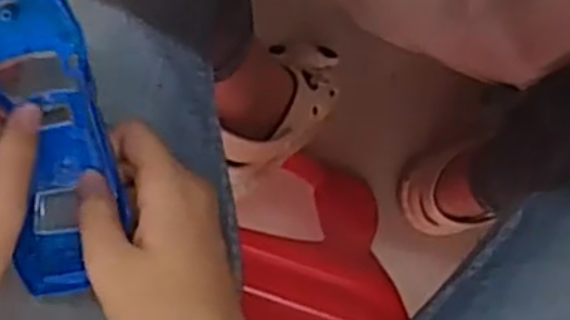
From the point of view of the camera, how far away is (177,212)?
360mm

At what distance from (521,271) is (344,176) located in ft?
1.484

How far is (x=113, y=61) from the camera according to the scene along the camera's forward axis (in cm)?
41.1

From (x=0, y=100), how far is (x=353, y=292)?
0.946 ft

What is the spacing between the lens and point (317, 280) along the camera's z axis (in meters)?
0.585

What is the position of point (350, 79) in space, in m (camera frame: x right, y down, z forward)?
(0.076, -0.094, 1.012)

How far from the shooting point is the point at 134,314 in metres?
0.350

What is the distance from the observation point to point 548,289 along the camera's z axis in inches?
18.77

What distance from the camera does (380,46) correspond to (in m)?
0.984

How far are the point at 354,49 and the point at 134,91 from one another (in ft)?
2.024

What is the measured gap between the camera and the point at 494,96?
0.753m

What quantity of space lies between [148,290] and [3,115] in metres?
0.098

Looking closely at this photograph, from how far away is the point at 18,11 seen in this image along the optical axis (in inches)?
13.58

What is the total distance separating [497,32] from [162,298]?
41.2cm

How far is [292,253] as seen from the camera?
1.997 ft

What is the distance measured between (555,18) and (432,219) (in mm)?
388

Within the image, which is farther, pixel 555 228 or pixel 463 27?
pixel 463 27

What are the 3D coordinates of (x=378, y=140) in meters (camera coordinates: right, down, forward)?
(0.107, -0.023, 0.998)

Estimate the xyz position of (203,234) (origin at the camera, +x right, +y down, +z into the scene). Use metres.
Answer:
(-0.034, 0.030, 0.363)
